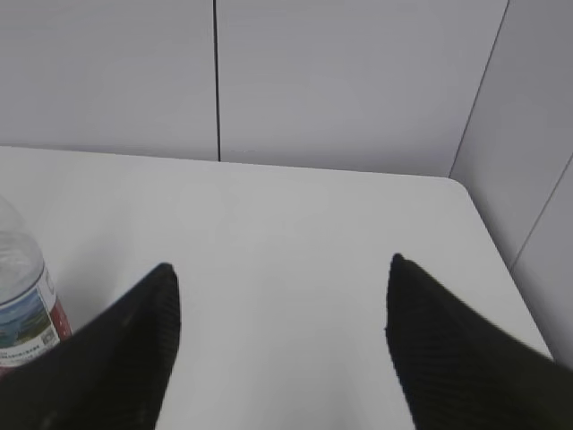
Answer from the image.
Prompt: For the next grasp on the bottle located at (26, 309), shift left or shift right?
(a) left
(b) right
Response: a

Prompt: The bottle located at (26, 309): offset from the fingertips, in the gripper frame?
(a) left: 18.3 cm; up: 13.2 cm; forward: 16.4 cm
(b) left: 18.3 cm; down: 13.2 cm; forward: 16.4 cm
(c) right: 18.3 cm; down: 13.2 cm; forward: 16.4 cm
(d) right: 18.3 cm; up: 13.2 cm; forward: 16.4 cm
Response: b

